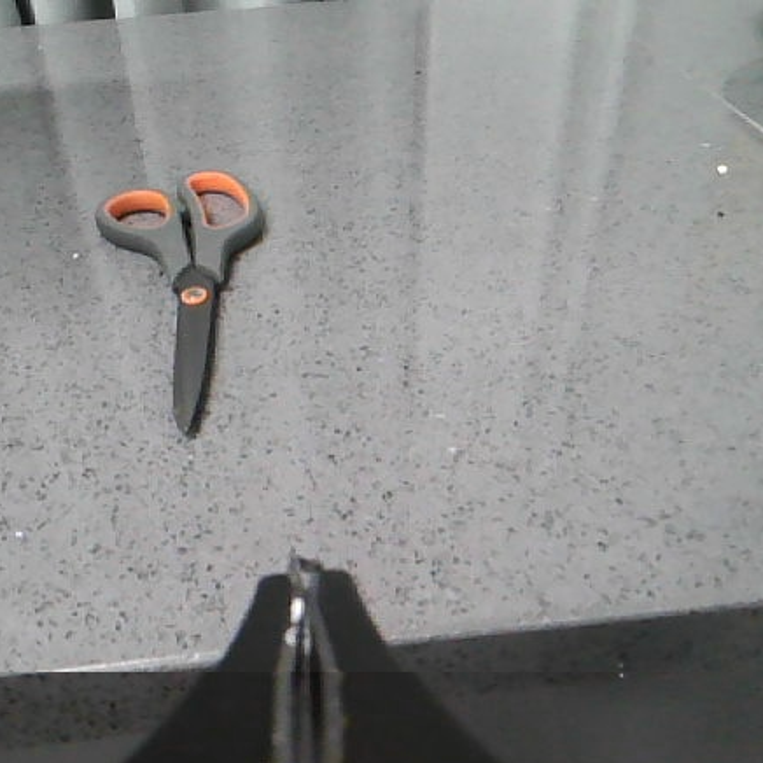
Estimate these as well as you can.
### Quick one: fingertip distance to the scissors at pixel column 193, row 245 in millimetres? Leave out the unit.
307

